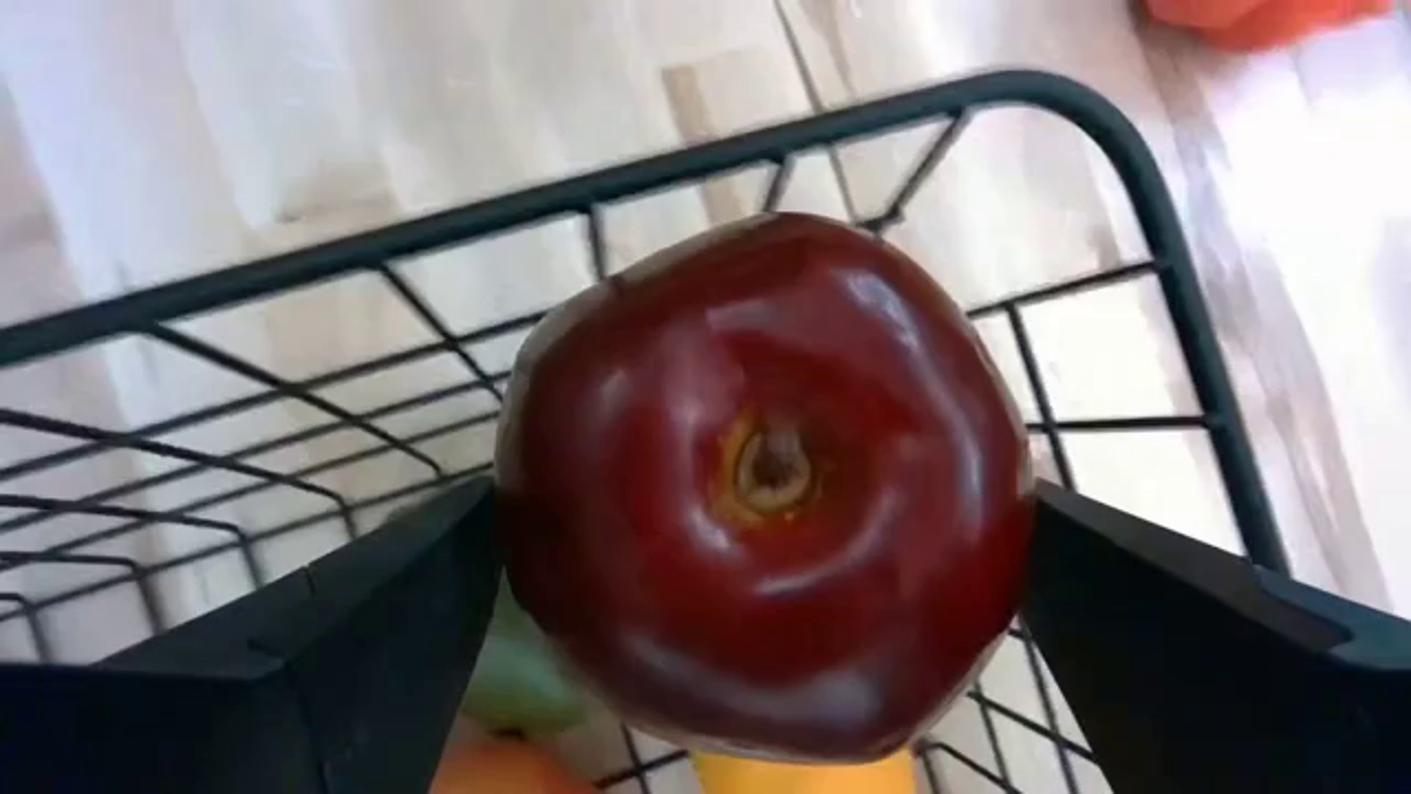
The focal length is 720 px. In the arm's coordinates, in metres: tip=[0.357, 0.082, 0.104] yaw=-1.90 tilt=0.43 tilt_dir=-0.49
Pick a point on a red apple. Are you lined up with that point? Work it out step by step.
Red apple: at (759, 508)
Where the gripper would land: (771, 513)
Error right in the image: about -0.005 m
Error up in the image: about 0.003 m
Image right, in the arm's axes = (cos(yaw), sin(yaw)) = (cos(-1.90), sin(-1.90)) = (-0.323, -0.946)
Image up, in the arm's axes = (-sin(yaw), cos(yaw)) = (0.946, -0.323)
Move = error right * image right + error up * image up = -0.005 * (-0.323, -0.946) + 0.003 * (0.946, -0.323) = (0.004, 0.004) m
New position = tip + move = (0.357, 0.082) + (0.004, 0.004) = (0.361, 0.086) m
Distance to move = sqrt(0.004^2 + 0.004^2) = 0.006 m
Lined up (within 0.02 m)? 0.006 < 0.02, so yes
